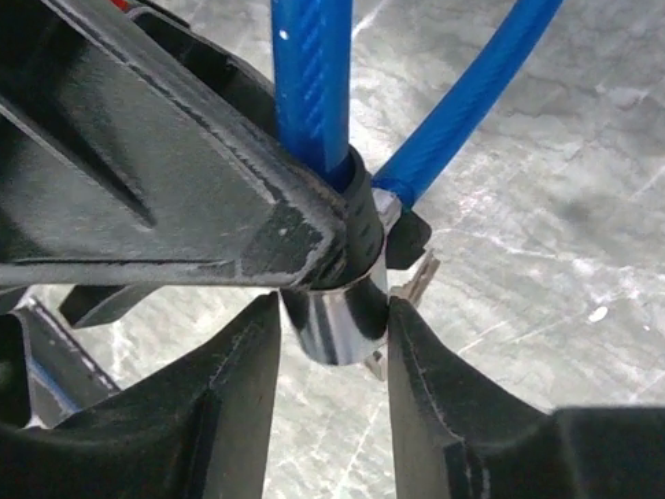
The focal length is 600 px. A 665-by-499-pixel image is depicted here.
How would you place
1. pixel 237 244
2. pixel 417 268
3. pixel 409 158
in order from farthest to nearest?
pixel 417 268 > pixel 409 158 > pixel 237 244

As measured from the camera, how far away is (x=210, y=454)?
7.3 cm

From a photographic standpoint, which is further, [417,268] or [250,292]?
[250,292]

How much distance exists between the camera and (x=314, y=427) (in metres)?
0.346

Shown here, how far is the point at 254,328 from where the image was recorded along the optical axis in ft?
0.385

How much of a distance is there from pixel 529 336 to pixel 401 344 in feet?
0.521

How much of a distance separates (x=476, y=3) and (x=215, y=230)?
0.170m

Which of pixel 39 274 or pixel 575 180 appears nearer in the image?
pixel 39 274

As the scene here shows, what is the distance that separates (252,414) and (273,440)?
285mm

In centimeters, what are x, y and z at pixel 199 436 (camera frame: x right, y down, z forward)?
(-1.6, 2.2, 7.1)

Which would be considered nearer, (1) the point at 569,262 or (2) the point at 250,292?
(1) the point at 569,262

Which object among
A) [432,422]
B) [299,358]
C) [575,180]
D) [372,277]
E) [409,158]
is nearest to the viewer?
[432,422]

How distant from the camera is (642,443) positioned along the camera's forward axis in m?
0.032

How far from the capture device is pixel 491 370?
267 mm

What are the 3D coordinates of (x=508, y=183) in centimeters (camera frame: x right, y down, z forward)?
(7.1, -2.7, 23.8)

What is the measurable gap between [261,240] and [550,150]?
162 millimetres

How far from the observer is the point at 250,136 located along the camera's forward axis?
0.330ft

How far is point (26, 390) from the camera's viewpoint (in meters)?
0.209

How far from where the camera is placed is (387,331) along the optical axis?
0.129 m

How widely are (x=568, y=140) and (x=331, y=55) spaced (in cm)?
15.5

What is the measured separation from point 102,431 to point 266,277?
0.125 feet

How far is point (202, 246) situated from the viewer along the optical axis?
0.340 feet

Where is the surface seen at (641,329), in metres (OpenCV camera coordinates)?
(0.118, 0.031, 0.223)
